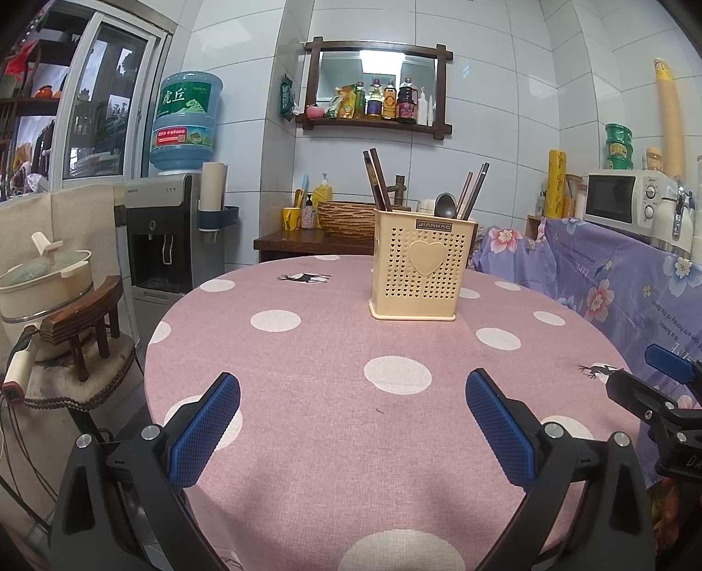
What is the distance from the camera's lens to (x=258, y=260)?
1.090 metres

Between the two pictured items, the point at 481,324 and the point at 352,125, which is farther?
the point at 352,125

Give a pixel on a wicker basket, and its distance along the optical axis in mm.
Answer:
(345,219), 993 mm

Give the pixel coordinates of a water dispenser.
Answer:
(170, 233)

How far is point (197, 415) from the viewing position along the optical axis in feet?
0.241

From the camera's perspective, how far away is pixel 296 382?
255mm

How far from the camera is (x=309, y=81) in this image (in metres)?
1.170

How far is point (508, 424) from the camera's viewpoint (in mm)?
68

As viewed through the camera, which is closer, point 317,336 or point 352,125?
point 317,336

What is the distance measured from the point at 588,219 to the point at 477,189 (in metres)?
0.976

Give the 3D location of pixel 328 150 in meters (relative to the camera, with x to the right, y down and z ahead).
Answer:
(-0.114, -0.685, 1.307)

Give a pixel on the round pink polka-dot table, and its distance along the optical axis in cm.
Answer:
(334, 425), 20.5 cm

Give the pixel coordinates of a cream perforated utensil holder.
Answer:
[422,271]

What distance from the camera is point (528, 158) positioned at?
1.199 m

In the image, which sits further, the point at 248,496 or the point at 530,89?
the point at 530,89

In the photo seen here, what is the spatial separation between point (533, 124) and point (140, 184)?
6.169 feet

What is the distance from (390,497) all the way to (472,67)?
5.699 ft

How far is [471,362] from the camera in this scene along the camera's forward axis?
30.3cm

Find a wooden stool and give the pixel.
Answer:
(84, 312)

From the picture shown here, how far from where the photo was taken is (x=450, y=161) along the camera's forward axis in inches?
49.78

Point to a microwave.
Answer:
(620,201)

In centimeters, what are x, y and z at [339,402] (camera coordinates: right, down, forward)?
(-1.1, 10.3, 23.2)

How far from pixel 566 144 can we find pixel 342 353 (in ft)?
5.484
